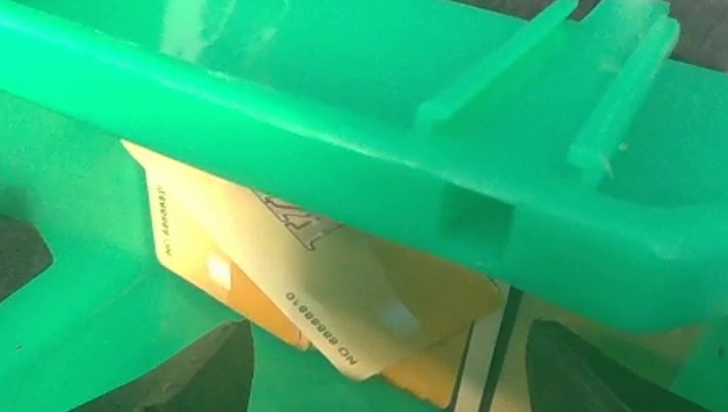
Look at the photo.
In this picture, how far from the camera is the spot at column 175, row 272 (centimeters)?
It's roughly 20.0cm from the lens.
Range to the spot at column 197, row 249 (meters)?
The spot at column 197, row 249 sits about 0.190m away.
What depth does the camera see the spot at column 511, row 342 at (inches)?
The depth is 6.4in.
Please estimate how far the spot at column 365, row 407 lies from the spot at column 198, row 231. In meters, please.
It comes to 0.063m.
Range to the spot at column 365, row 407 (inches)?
About 7.0in.
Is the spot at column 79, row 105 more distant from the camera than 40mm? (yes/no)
Yes
